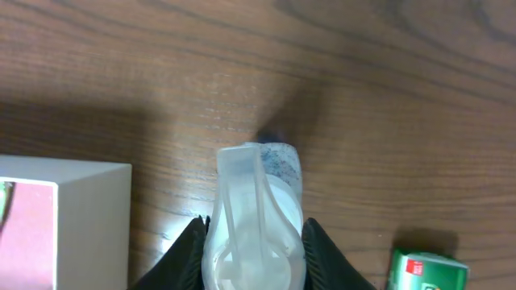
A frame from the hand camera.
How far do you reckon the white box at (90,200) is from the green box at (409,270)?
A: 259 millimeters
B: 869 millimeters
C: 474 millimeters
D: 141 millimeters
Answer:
A
